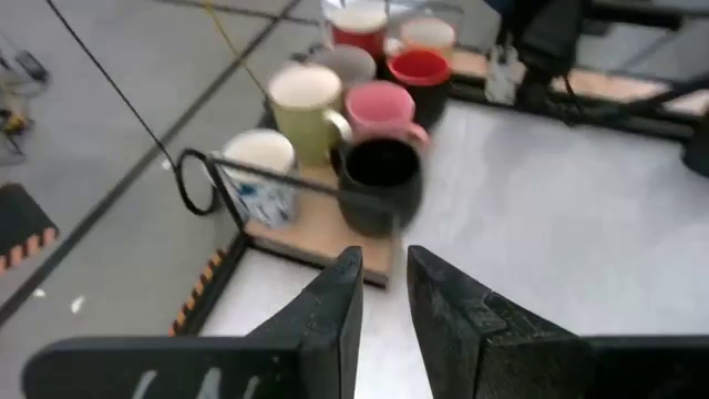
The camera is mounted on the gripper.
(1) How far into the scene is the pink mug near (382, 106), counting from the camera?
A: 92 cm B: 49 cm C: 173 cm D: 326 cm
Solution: B: 49 cm
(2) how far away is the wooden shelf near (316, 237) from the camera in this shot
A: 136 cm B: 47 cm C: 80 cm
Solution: B: 47 cm
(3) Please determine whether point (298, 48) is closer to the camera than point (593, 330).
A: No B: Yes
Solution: A: No
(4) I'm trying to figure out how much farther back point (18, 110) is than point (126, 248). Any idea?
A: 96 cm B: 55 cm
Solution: B: 55 cm
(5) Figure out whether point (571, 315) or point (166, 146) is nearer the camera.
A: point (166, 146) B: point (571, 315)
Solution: B: point (571, 315)
